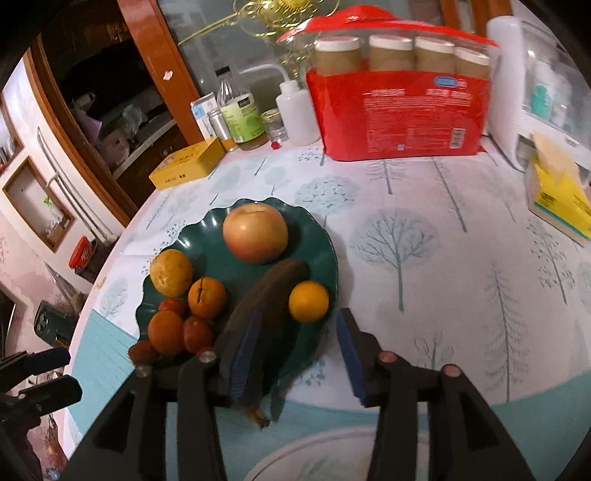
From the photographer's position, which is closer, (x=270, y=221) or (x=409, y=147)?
(x=270, y=221)

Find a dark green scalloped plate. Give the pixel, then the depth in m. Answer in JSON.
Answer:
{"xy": [318, 237], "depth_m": 0.224}

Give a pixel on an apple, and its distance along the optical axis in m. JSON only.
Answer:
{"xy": [255, 232], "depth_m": 0.204}

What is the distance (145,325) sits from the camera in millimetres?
216

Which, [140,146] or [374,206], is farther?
[140,146]

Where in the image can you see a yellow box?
[558,196]

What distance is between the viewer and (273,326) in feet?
0.549

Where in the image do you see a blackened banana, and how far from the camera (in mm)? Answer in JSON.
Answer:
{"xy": [266, 296], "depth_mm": 168}

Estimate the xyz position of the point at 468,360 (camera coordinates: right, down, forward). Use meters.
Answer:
(0.145, 0.089, 0.133)

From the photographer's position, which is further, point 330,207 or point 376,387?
point 330,207

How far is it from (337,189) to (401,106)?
151 millimetres

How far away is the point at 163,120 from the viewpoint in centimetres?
121.8

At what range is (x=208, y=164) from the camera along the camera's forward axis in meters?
0.434

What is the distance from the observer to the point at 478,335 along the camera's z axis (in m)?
0.141

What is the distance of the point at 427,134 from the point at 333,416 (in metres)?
0.365

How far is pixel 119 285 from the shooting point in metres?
0.310

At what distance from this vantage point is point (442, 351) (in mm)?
147

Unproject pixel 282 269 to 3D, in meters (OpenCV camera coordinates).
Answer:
(-0.012, 0.012, 0.194)

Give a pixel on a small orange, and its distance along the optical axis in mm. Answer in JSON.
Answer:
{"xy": [308, 302], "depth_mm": 167}

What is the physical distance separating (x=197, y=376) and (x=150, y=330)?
16.0 cm

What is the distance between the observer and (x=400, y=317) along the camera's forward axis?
6.97 inches

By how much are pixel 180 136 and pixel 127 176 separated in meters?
0.560
